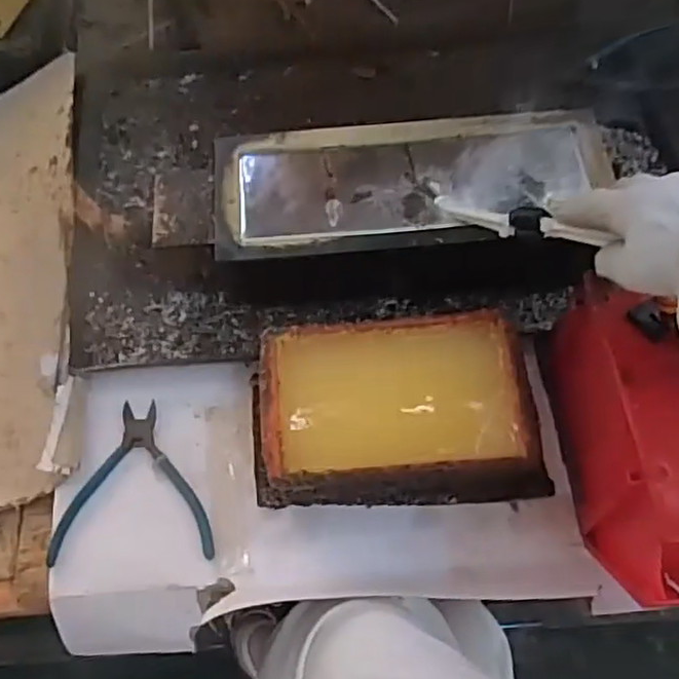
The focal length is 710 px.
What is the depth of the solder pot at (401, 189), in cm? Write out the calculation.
Edge pixels: (215, 199), (613, 169)
Real span ~ 36.2 cm
Span in pixels = sqrt((613 - 215)**2 + (199 - 169)**2) = 399 px
Distance from the camera = focal length * real span / span in pixels = 710 * 36.2 / 399 = 64.4 cm
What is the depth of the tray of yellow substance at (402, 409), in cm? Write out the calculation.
Edge pixels: (253, 426), (535, 403)
Real span ~ 22.4 cm
Span in pixels = sqrt((535 - 253)**2 + (426 - 403)**2) = 283 px
Distance from the camera = focal length * real span / span in pixels = 710 * 22.4 / 283 = 56.2 cm
